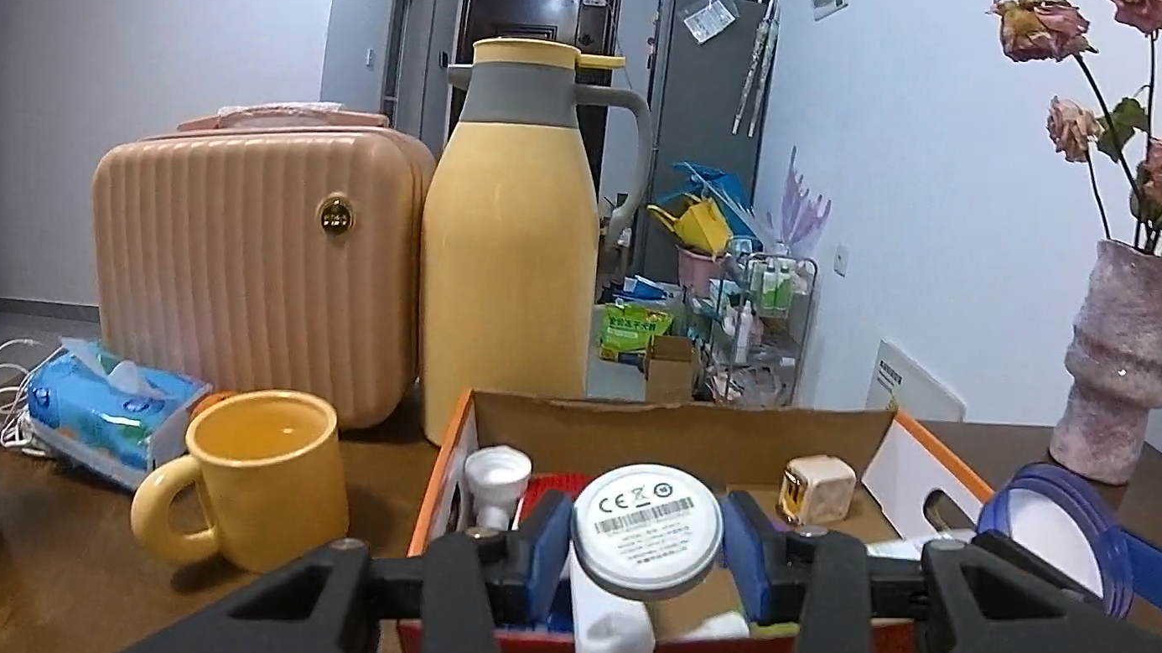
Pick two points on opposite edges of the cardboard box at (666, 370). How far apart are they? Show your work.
Actual size: about 18.7 cm
Edge pixels: (645, 370), (697, 370)
Apparent size = 697 - 645 = 52 px
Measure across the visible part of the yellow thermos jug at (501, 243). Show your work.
Actual size: about 13.4 cm
Edge pixels: (424, 230), (597, 261)
Apparent size = sqrt((597 - 424)^2 + (261 - 230)^2) = 176 px
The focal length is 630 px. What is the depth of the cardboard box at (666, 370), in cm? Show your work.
Distance from the camera = focal length * actual size / apparent size = 630 * 18.7 / 52 = 226.6 cm
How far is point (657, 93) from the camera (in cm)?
284.2
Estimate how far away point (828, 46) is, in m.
2.050
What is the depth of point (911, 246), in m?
1.455
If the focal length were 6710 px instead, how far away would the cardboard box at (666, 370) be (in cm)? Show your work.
Distance from the camera = focal length * actual size / apparent size = 6710 * 18.7 / 52 = 2413.0 cm
